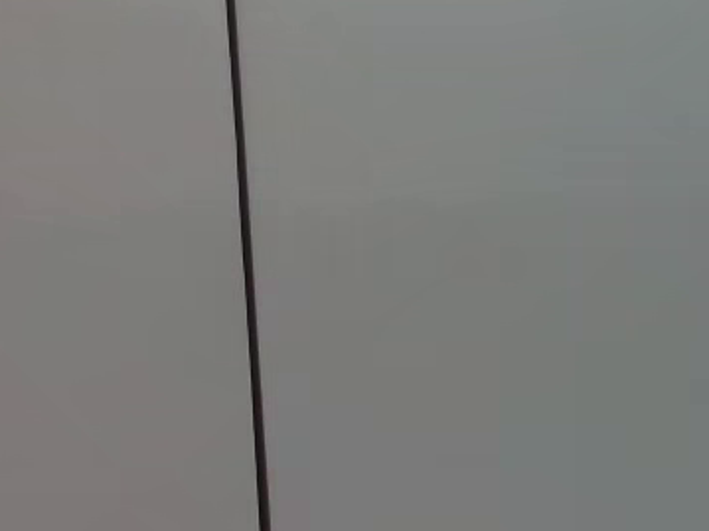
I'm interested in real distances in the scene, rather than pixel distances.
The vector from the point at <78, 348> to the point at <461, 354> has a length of 0.123 meters.
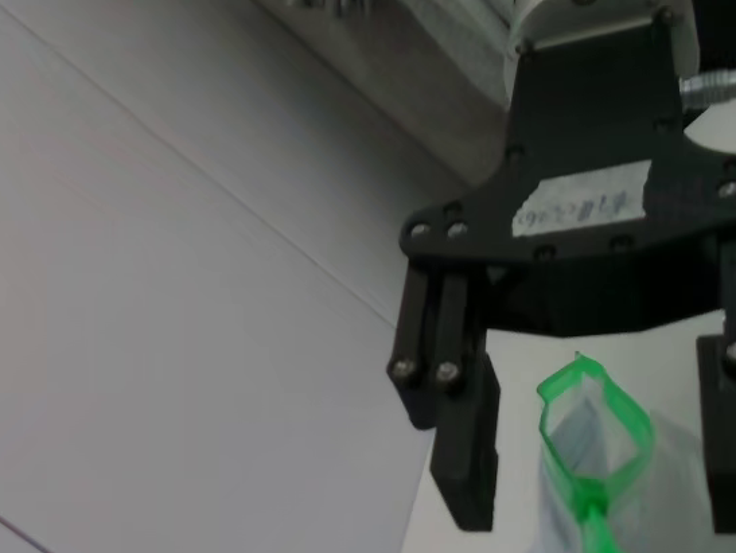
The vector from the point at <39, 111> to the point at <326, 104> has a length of 0.362 meters.
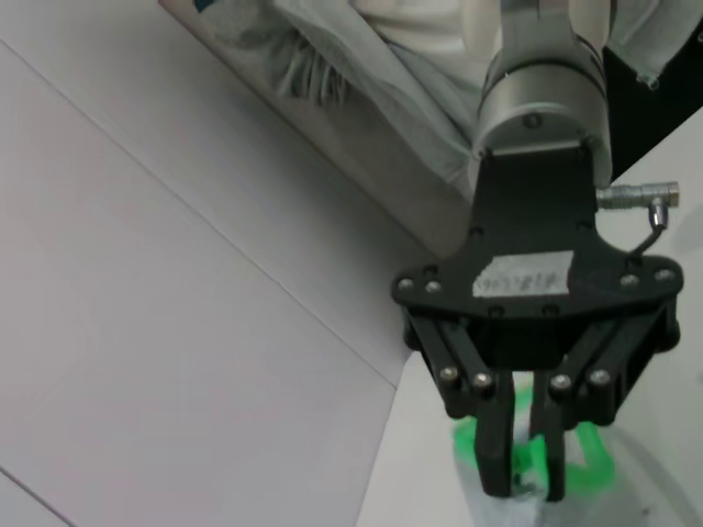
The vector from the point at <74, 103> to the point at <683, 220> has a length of 0.591 meters.
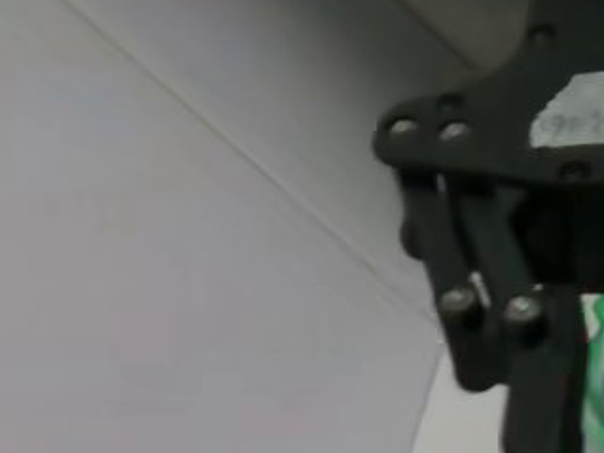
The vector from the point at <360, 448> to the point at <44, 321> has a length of 0.205 meters.
